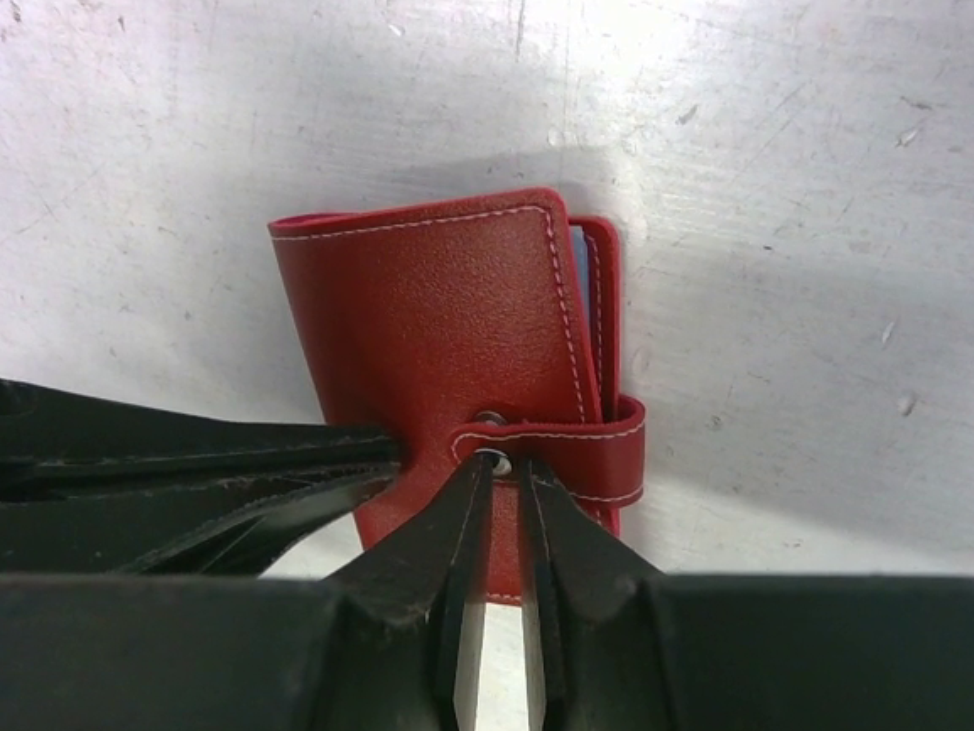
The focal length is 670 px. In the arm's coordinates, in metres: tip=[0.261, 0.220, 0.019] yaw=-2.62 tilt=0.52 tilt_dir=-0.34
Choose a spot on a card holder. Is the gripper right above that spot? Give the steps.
Card holder: pixel (443, 313)
Spot straight below the gripper: (507, 463)
Gap right in the image: about -0.016 m
Gap up in the image: about 0.034 m
Image right, in the arm's axes = (cos(yaw), sin(yaw)) = (cos(-2.62), sin(-2.62)) = (-0.867, -0.498)
Image up, in the arm's axes = (-sin(yaw), cos(yaw)) = (0.498, -0.867)
Move = gap right * image right + gap up * image up = -0.016 * (-0.867, -0.498) + 0.034 * (0.498, -0.867) = (0.031, -0.022) m
New position = tip + move = (0.261, 0.220) + (0.031, -0.022) = (0.292, 0.198) m
Distance to move = sqrt(0.031^2 + (-0.022)^2) = 0.038 m
Lined up (within 0.02 m)? 0.038 >= 0.02, so no
